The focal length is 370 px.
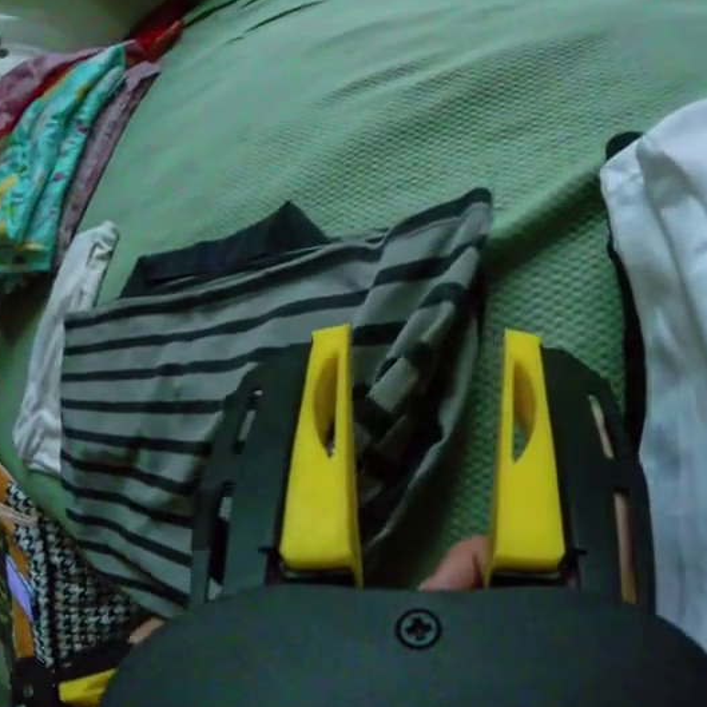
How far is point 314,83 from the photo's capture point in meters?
0.413

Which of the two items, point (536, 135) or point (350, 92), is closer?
point (536, 135)

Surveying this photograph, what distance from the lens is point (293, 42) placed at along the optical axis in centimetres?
49.1

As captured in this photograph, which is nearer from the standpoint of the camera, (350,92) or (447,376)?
(447,376)

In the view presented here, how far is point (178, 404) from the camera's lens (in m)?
0.359

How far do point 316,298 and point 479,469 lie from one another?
179 millimetres

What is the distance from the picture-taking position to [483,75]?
294 mm

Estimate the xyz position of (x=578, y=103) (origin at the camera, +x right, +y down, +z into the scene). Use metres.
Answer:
(0.186, -0.224, 0.245)

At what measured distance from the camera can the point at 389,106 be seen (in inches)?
13.33

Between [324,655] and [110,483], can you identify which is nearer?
[324,655]

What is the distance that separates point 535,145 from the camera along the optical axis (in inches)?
10.25

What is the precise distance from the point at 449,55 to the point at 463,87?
0.226ft

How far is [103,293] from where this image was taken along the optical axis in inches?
20.11

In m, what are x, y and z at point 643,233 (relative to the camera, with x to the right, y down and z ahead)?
(0.126, -0.054, 0.127)

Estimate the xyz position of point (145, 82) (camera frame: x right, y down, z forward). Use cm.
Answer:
(-59.1, -69.2, 77.5)

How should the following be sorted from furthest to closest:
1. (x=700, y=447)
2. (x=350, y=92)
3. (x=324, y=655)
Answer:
1. (x=350, y=92)
2. (x=700, y=447)
3. (x=324, y=655)

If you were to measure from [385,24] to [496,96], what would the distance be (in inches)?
10.12

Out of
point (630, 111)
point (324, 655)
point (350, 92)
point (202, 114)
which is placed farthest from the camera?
point (202, 114)

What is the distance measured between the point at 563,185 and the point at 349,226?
184 mm

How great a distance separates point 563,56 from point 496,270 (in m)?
0.251

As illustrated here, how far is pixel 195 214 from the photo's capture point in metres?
0.437

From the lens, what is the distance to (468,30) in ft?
1.071

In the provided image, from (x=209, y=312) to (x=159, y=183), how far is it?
31.1 centimetres
